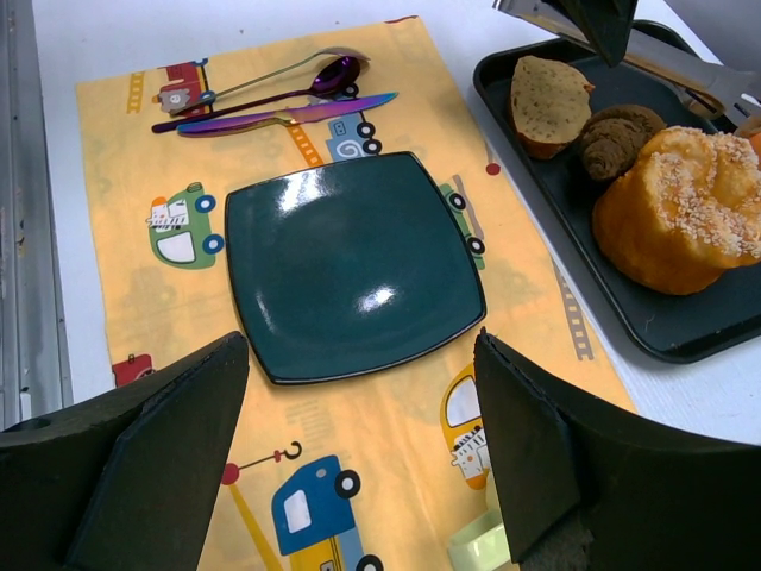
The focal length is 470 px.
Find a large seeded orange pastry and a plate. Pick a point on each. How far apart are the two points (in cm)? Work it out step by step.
Large seeded orange pastry: pixel (678, 220), depth ≈ 33.3 cm
Plate: pixel (354, 280), depth ≈ 36.0 cm
Difference across the image ≈ 23.9 cm
Depth difference = 36.0 - 33.3 = 2.7 cm
Total distance = sqrt(difference across the image^2 + depth difference^2) = sqrt(23.9^2 + 2.7^2) = 24.1 cm
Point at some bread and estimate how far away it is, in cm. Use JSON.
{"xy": [551, 112], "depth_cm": 43.6}
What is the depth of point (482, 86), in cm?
45.2
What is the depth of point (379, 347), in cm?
34.0
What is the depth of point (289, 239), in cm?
37.0
